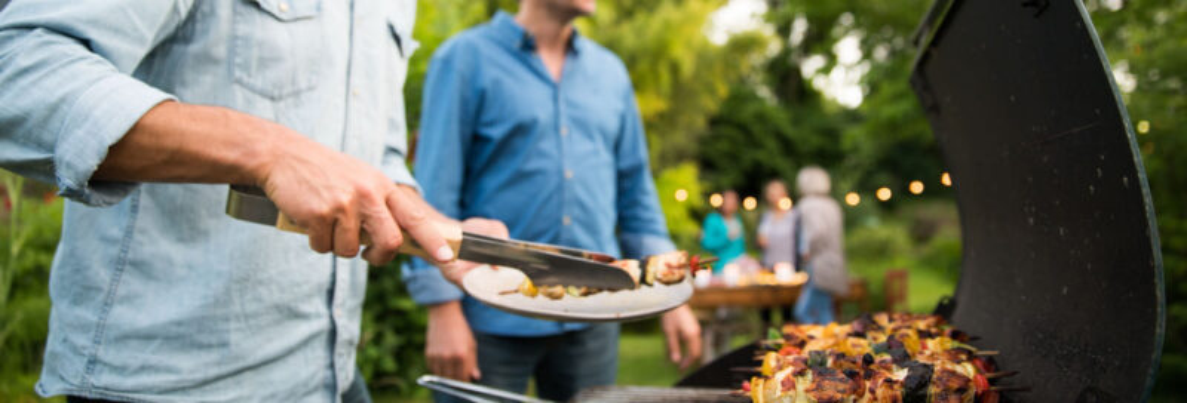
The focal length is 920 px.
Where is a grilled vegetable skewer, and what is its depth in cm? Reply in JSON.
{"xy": [634, 268], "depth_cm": 105.0}
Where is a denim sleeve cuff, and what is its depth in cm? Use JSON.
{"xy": [100, 135], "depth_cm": 75.1}
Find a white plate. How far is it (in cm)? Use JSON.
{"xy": [569, 304], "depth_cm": 96.9}
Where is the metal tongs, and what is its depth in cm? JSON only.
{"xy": [468, 248], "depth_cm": 90.5}
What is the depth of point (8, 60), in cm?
76.2
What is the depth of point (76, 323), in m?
0.90
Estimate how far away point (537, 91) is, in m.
1.57
